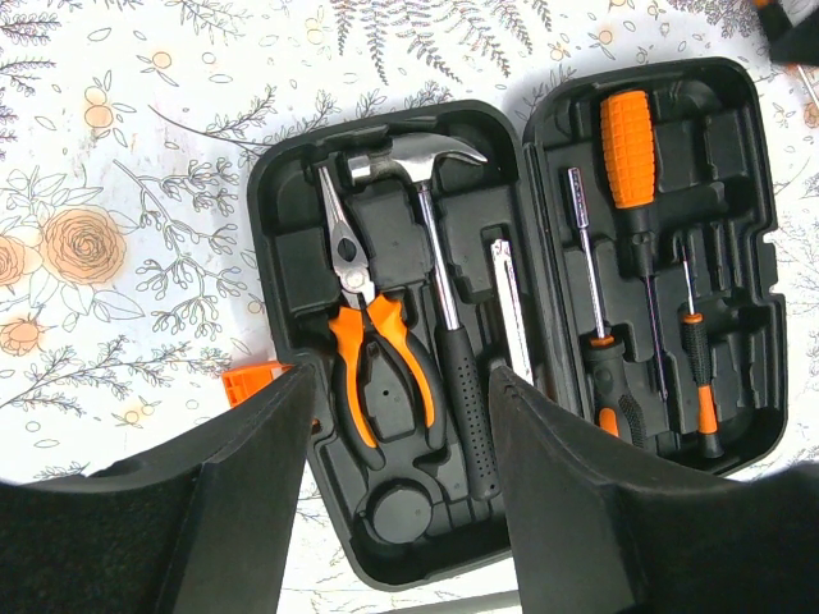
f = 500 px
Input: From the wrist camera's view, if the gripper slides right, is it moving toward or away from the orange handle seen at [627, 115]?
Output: toward
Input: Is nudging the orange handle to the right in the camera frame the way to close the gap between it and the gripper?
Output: no
